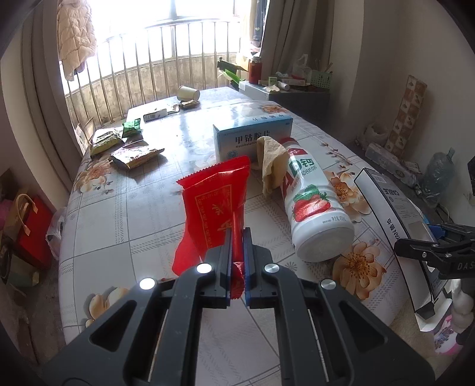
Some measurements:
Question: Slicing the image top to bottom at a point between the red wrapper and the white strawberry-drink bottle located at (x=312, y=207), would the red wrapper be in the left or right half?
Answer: left

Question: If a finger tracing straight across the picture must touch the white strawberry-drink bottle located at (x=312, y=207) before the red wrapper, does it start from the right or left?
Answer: right

